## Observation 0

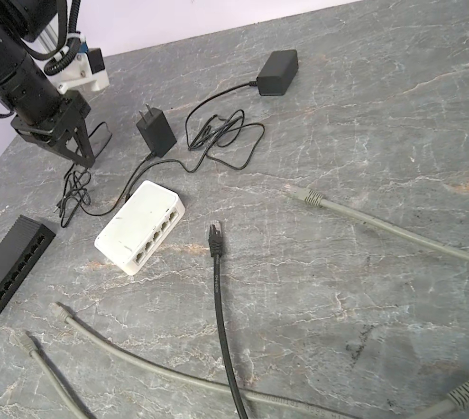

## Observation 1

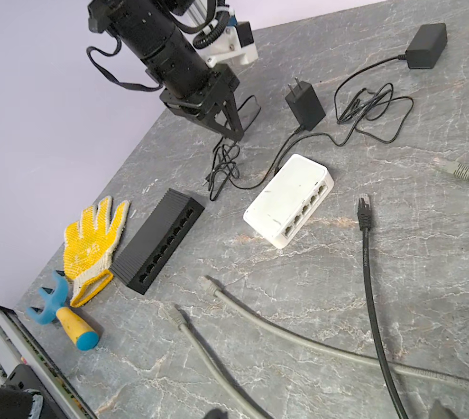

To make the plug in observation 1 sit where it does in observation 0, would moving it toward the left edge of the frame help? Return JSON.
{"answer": "yes"}
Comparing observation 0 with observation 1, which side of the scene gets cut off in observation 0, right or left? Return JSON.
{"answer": "left"}
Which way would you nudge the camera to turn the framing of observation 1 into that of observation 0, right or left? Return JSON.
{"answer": "right"}
